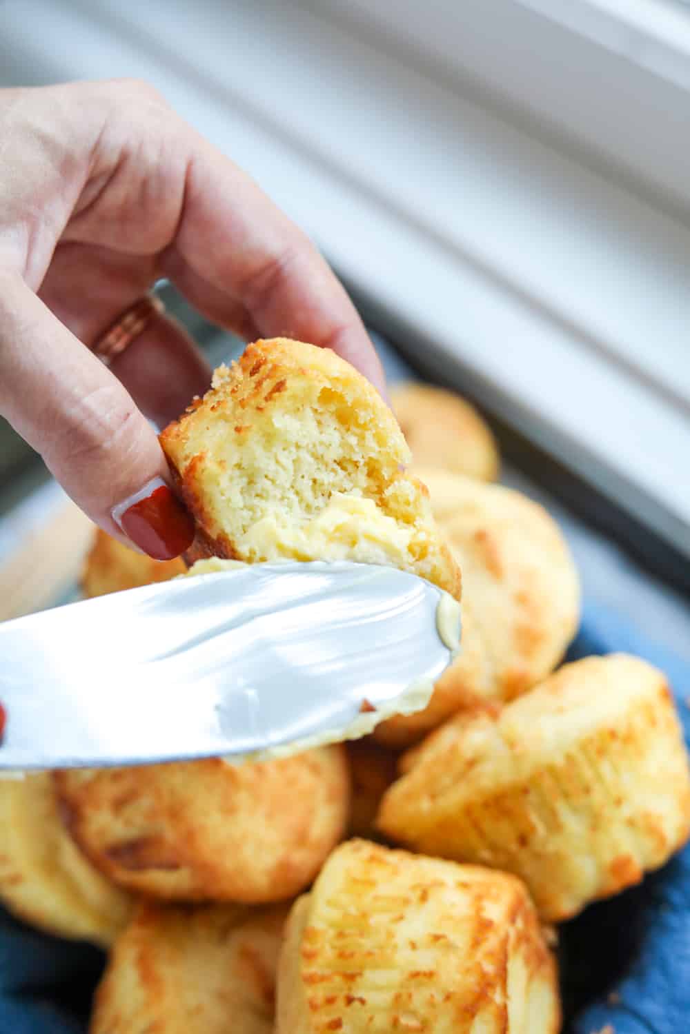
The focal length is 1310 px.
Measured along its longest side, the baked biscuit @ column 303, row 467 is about 4.7 centimeters.
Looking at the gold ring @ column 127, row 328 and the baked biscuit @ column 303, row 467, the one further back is the gold ring.
